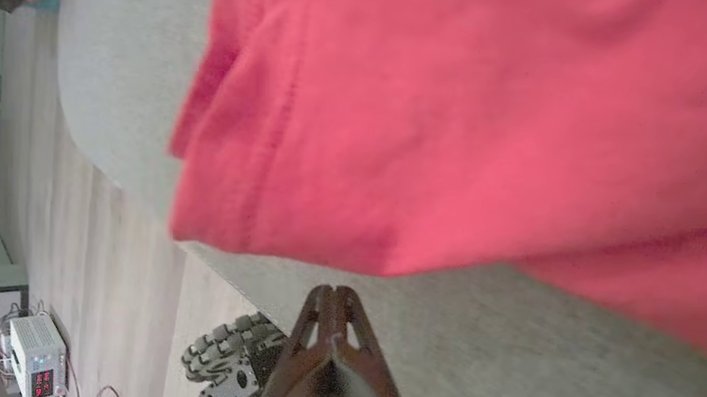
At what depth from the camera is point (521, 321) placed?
3.79 inches

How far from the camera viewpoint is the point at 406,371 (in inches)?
4.70

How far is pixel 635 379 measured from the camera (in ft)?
0.267

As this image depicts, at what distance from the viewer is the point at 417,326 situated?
11.5 centimetres

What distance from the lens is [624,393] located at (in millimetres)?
82

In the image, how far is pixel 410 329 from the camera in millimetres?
117

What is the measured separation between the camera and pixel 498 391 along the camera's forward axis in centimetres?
10.1

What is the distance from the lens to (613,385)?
8.4 cm

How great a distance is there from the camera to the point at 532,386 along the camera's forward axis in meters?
0.095
